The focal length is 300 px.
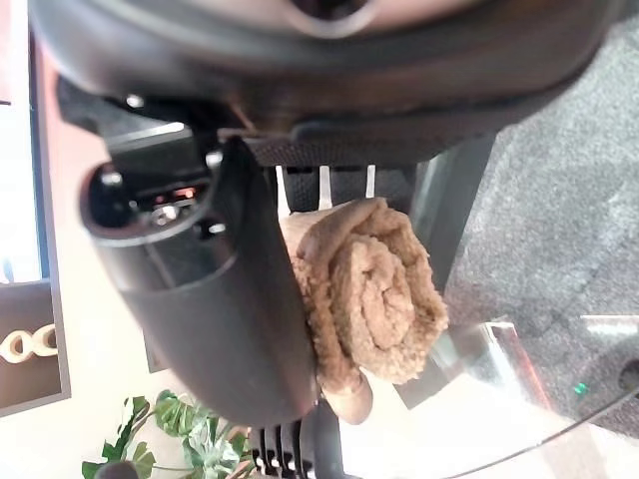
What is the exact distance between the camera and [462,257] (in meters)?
0.642

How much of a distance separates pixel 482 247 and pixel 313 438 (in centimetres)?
55.9

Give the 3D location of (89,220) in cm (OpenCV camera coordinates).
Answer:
(-3.9, -0.5, 5.2)

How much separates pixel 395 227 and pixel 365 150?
3.6 cm

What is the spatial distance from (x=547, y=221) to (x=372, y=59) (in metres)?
0.620

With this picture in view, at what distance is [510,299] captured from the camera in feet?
1.886

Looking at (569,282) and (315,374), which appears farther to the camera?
(569,282)

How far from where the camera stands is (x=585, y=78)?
46.6cm

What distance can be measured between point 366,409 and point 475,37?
10.9 cm

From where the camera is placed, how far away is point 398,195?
124mm

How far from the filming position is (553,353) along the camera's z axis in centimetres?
52.4

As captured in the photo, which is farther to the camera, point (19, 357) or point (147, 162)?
point (19, 357)

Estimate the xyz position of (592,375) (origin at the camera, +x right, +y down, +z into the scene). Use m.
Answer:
(0.443, 0.206, 0.484)

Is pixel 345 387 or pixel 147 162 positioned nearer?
pixel 147 162

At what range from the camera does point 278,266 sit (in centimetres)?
7.1

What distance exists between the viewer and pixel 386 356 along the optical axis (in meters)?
0.092

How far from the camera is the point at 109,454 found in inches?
44.60

